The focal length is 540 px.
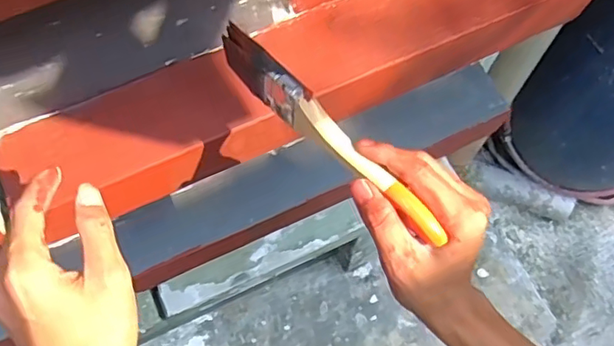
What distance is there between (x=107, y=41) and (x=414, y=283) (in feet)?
0.997

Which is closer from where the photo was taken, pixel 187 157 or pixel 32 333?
pixel 32 333

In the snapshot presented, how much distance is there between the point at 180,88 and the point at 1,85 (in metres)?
0.141

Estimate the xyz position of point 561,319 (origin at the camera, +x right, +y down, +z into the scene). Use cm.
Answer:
(69.9, 40.2, 150.5)

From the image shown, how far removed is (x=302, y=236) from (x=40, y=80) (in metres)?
0.651

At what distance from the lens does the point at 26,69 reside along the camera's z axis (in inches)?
16.59

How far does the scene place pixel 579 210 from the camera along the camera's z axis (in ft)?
5.290

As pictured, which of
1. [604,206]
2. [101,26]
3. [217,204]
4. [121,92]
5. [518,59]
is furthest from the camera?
[604,206]

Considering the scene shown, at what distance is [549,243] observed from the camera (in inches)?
61.63

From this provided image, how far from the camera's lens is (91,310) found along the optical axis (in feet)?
1.026

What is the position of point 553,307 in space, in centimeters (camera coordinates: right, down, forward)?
(68.3, 37.3, 152.0)

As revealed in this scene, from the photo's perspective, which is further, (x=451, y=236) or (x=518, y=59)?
(x=518, y=59)

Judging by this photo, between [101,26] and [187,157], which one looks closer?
[101,26]

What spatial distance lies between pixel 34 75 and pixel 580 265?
153.6 centimetres

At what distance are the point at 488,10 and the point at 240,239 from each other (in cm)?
41.2

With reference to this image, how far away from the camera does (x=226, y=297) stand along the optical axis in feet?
3.269

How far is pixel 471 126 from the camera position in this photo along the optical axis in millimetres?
817

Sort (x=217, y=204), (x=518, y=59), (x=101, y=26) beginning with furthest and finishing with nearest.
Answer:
(x=518, y=59), (x=217, y=204), (x=101, y=26)

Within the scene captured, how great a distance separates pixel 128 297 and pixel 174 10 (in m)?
0.238

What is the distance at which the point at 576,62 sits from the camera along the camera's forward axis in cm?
111.6

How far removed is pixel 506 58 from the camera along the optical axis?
38.72 inches

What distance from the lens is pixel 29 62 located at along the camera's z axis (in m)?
0.416

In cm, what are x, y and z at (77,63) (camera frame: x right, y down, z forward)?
(-18.9, -9.0, 43.9)
